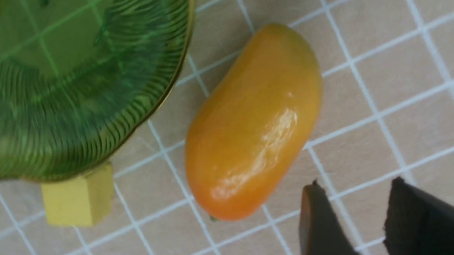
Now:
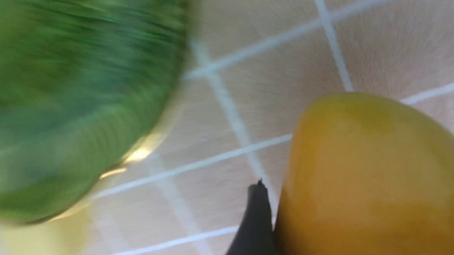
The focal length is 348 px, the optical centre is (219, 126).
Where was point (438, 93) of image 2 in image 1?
[327, 70]
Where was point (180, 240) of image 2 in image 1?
[180, 200]
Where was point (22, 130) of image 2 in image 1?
[73, 121]
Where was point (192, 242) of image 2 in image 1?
[188, 201]
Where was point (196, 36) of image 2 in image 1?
[191, 50]
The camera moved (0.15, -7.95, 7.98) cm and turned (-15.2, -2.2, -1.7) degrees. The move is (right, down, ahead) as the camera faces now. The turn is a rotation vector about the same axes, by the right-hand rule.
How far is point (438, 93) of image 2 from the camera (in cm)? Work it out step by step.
Same point in image 1: (327, 70)
Lens distortion: small
Without the rotation = (327, 70) rotated by (15.2, 2.2, 1.7) degrees = (355, -29)
Disparity in y = -29 - 93 = -122 px
Pixels from centre = -29 - 126 = -155 px
Depth = (focal length * move down - pixels from centre * move ahead) / disparity = (348 * (-7.95) - (-155) * 7.98) / (-122) = (-2766.6 - (-1236.9)) / (-122) = -1529.7 / (-122) = 12.5 cm
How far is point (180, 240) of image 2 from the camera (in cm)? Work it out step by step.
Same point in image 1: (180, 200)
Lens distortion: small
Without the rotation = (180, 200) rotated by (15.2, 2.2, 1.7) degrees = (193, 106)
Disparity in y = 106 - 240 = -134 px
Pixels from centre = 106 - 126 = -20 px
Depth = (focal length * move down - pixels from centre * move ahead) / disparity = (348 * (-7.95) - (-20) * 7.98) / (-134) = (-2766.6 - (-159.6)) / (-134) = -2607 / (-134) = 19.5 cm
